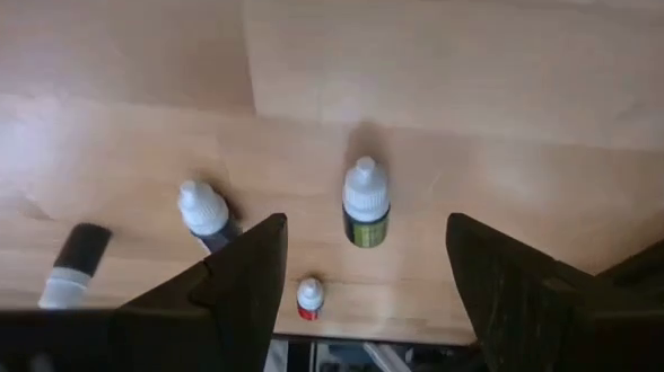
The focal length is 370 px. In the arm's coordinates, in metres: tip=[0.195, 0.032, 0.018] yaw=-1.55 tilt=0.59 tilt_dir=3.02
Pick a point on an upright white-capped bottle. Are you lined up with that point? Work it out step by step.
Upright white-capped bottle: at (365, 202)
Spot straight below the gripper: (380, 168)
Offset right in the image: about -0.004 m
Offset up in the image: about -0.011 m
Image right, in the arm's axes = (cos(yaw), sin(yaw)) = (cos(-1.55), sin(-1.55)) = (0.021, -1.000)
Image up, in the arm's axes = (-sin(yaw), cos(yaw)) = (1.000, 0.021)
Move = offset right * image right + offset up * image up = -0.004 * (0.021, -1.000) + (-0.011) * (1.000, 0.021) = (-0.011, 0.004) m
Target = tip + move = (0.195, 0.032) + (-0.011, 0.004) = (0.184, 0.036) m
Distance to move = sqrt((-0.011)^2 + 0.004^2) = 0.012 m
Lined up (within 0.02 m)? 0.012 < 0.02, so yes
